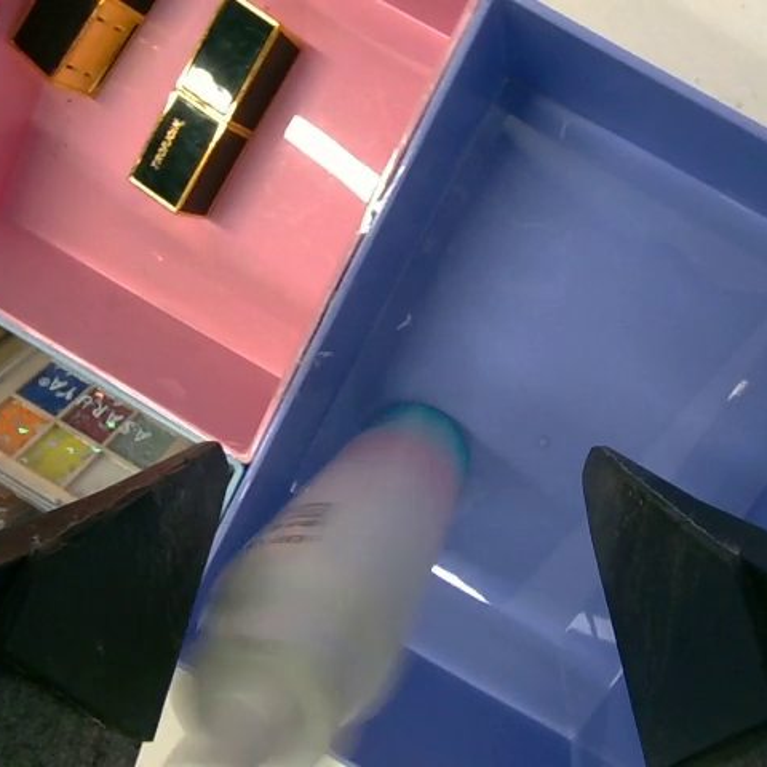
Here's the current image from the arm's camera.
What is the distance between the camera and the bottle?
11.9 cm.
Is it a move to the right to line the TCP up with the bottle? Reply YES or NO.
NO.
